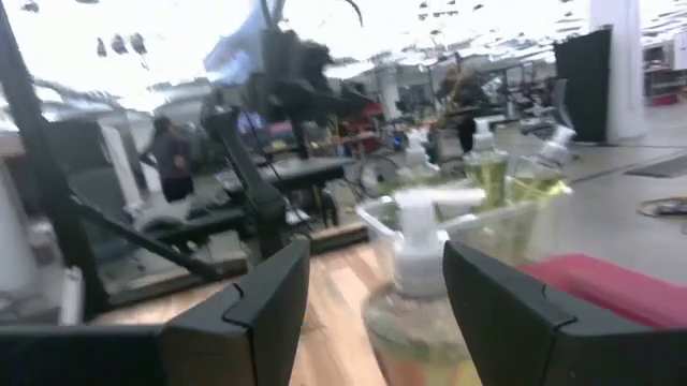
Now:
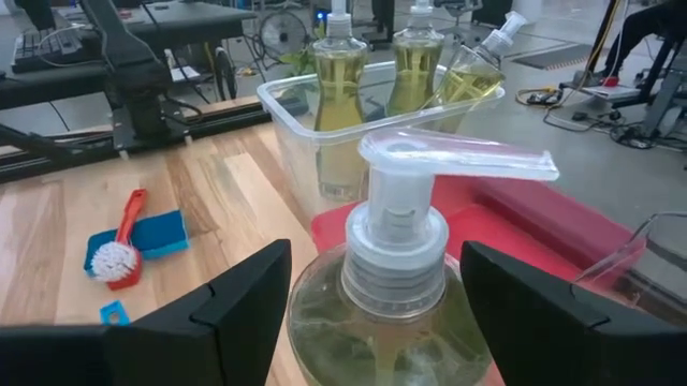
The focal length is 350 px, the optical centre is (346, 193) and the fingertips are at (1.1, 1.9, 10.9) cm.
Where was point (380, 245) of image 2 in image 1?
[410, 250]
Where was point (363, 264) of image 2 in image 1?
[402, 263]
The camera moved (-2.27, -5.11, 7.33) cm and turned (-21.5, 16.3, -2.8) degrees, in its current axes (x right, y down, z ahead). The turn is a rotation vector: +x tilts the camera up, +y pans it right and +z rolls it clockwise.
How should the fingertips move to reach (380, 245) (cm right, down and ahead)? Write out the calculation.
In image 1: (410, 250)
Lens distortion: small
Without the rotation = (410, 250) rotated by (21.5, -16.3, 2.8) degrees = (309, 117)
Parallax in y = 117 − 245 = -128 px
Pixels from centre = 117 − 193 = -76 px
Depth = (focal length × move down − pixels from centre × move ahead) ÷ parallax = (350 × (-5.11) − (-76) × 7.33) ÷ (-128) = (-1788.5 − (-557.08)) ÷ (-128) = -1231.42 ÷ (-128) = 9.6 cm
Right of the camera = (x − centre x) × depth ÷ focal length = (380 − 346) × 9.6 ÷ 350 = 0.9 cm
Down from the camera = (y − centre y) × depth ÷ focal length = (245 − 193) × 9.6 ÷ 350 = 1.4 cm
Offset = (right, down, depth) − fingertips = (0.9, 1.4, 9.6) − (1.1, 1.9, 10.9) = (-0.2, -0.5, -1.3) cm
Between the fingers? yes
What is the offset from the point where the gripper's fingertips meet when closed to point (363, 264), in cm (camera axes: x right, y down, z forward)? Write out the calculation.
In image 1: (402, 263)
Lens distortion: small
Without the rotation = (402, 263) rotated by (21.5, -16.3, 2.8) degrees = (300, 129)
Parallax in y = 129 − 264 = -135 px
Pixels from centre = 129 − 193 = -64 px
Depth = (focal length × move down − pixels from centre × move ahead) ÷ parallax = (350 × (-5.11) − (-64) × 7.33) ÷ (-135) = (-1788.5 − (-469.12)) ÷ (-135) = -1319.38 ÷ (-135) = 9.8 cm
Right of the camera = (x − centre x) × depth ÷ focal length = (363 − 346) × 9.8 ÷ 350 = 0.5 cm
Down from the camera = (y − centre y) × depth ÷ focal length = (264 − 193) × 9.8 ÷ 350 = 2.0 cm
Offset = (right, down, depth) − fingertips = (0.5, 2.0, 9.8) − (1.1, 1.9, 10.9) = (-0.6, 0.1, -1.1) cm
Between the fingers? yes
